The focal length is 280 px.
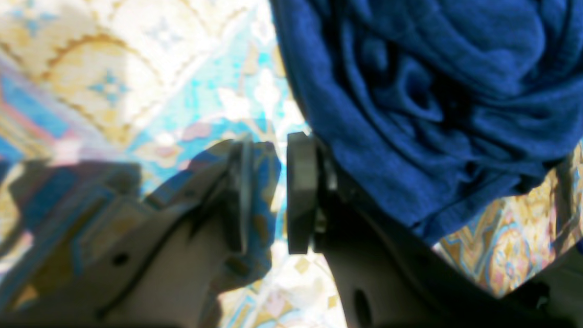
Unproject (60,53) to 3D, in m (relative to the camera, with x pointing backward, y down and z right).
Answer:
(-0.090, -0.036, -0.076)

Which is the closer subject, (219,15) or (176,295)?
(176,295)

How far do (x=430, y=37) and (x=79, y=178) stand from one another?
0.156 metres

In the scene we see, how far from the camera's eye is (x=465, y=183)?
18.7 centimetres

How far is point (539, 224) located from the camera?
11.93 inches

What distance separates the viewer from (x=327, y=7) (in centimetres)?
13.5

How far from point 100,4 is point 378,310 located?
128 mm

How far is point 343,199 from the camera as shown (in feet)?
0.261

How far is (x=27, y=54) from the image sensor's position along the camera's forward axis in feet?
0.282

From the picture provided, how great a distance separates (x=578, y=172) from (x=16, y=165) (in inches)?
20.27

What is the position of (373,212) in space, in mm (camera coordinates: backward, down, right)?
(-75, 13, 21)

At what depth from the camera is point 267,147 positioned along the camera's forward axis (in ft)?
0.435

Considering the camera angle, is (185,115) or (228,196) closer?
(228,196)

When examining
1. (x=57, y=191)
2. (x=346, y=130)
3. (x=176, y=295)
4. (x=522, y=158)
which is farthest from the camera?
(x=522, y=158)

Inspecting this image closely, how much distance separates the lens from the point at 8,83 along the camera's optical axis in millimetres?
84

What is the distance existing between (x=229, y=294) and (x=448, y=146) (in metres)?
0.139

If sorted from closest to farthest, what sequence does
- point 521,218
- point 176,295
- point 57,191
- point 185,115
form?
point 176,295, point 57,191, point 185,115, point 521,218

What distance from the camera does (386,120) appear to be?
0.138 metres

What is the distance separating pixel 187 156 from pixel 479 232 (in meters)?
0.243

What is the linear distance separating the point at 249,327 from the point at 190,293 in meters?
0.070

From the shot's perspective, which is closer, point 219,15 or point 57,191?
point 57,191

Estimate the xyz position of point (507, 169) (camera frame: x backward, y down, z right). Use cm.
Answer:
(-18.9, 0.4, 14.0)

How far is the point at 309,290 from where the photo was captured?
15.0 cm
